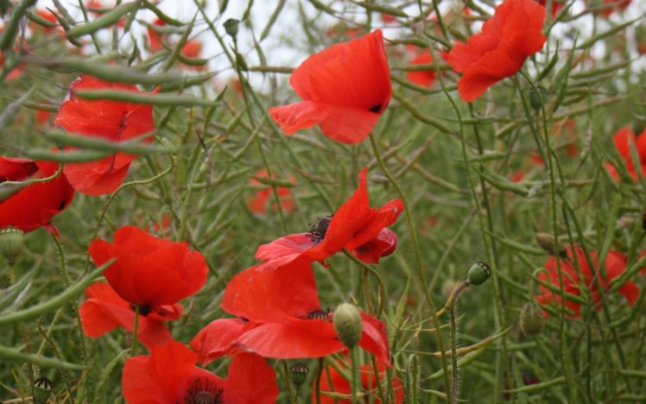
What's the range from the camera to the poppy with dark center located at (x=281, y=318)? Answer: 21.5 inches.
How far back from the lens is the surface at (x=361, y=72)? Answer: 22.5 inches.
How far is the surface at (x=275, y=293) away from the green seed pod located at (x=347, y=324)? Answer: 2.8 inches.
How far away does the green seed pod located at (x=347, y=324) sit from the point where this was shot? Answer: 19.4 inches.
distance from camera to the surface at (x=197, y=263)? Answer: 23.0 inches.
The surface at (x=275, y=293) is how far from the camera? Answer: 21.9 inches.
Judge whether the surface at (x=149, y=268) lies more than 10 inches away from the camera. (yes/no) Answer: Yes.
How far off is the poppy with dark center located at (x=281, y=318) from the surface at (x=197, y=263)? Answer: 2.4 inches.
